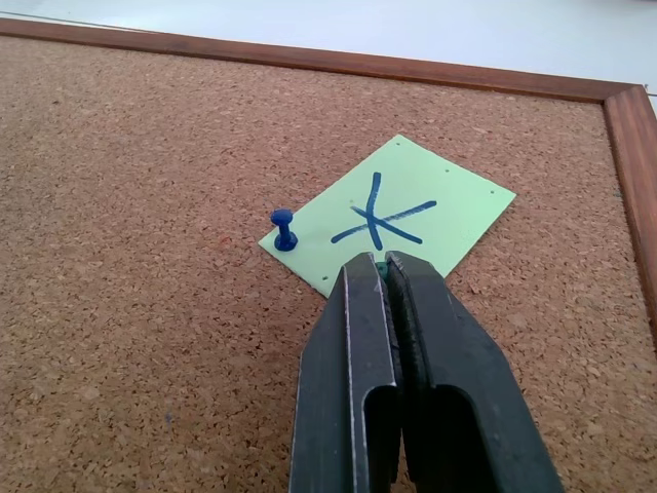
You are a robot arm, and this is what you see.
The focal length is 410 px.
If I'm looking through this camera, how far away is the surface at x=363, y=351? 6.3 cm
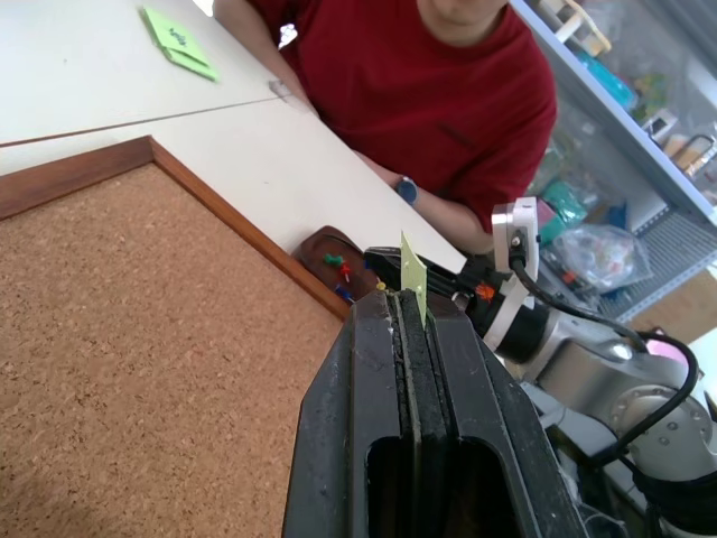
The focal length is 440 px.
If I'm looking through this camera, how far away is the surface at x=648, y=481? 29.6 cm
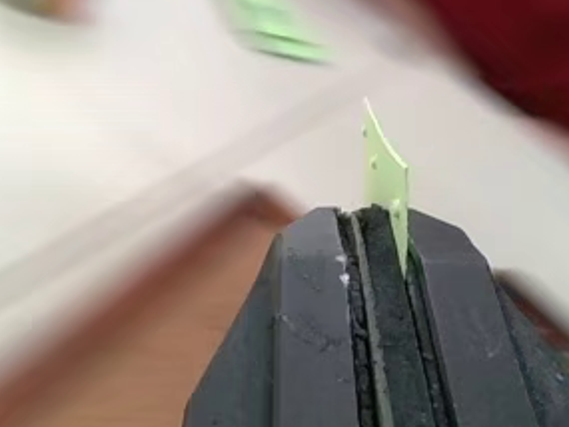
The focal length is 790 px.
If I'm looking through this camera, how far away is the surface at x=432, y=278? 7.5 cm
